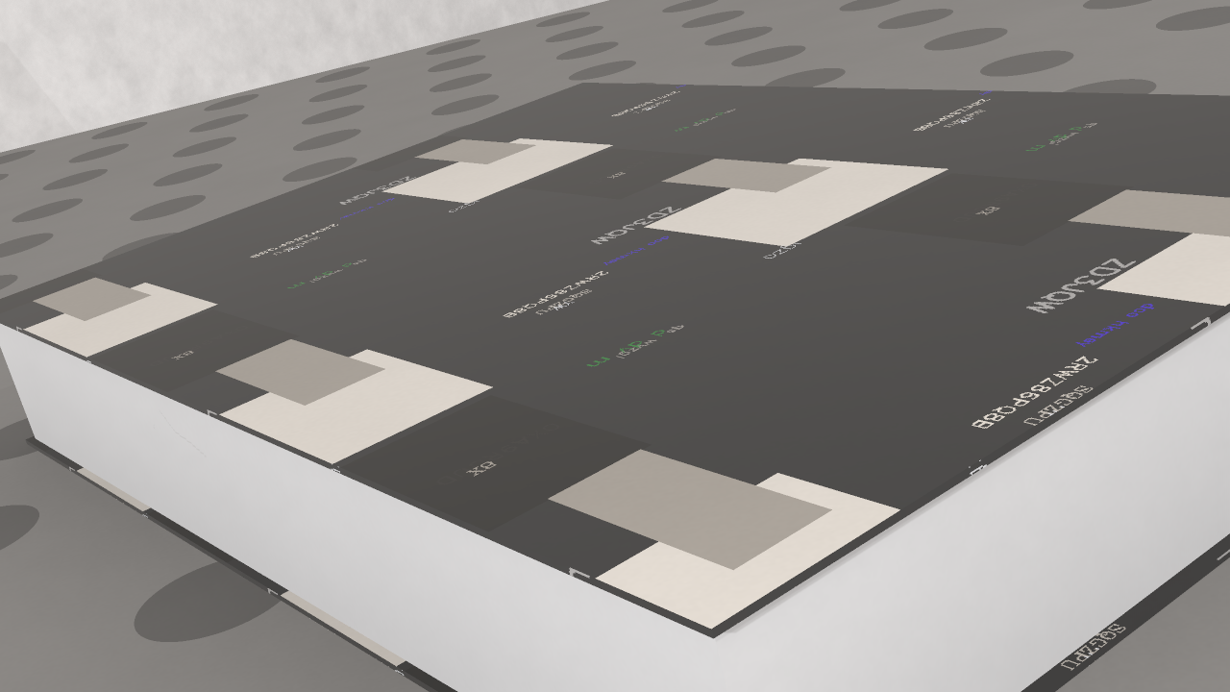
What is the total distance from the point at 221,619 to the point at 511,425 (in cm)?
6.6

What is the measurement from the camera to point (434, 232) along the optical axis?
292 millimetres

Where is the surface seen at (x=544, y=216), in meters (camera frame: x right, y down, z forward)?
(-0.012, -0.023, 0.284)

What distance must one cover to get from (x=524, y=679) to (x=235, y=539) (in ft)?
0.267

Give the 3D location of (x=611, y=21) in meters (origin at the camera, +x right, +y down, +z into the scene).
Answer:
(-0.001, -0.138, 0.686)

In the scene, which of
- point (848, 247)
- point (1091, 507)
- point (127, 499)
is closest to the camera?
point (1091, 507)

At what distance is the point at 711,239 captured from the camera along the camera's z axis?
24.8cm

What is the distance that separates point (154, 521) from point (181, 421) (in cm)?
3.6

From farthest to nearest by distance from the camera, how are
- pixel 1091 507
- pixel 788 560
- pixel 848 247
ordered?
1. pixel 848 247
2. pixel 1091 507
3. pixel 788 560

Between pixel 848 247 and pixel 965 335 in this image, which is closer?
pixel 965 335

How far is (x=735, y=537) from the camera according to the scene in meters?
0.154

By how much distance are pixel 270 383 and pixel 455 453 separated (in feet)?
0.168

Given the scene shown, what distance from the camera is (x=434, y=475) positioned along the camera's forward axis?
18.6cm

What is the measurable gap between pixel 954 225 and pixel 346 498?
0.093m

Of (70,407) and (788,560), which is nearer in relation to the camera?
(788,560)

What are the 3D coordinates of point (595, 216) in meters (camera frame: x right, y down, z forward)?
(-0.003, -0.022, 0.276)

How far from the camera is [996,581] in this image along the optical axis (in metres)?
0.165

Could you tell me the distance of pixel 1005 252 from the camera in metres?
0.212

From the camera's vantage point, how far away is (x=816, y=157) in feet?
0.919

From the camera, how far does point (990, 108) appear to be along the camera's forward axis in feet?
0.933

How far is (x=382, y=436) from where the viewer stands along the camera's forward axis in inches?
7.92

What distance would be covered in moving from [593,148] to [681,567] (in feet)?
0.610

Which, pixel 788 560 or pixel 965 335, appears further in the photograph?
pixel 965 335
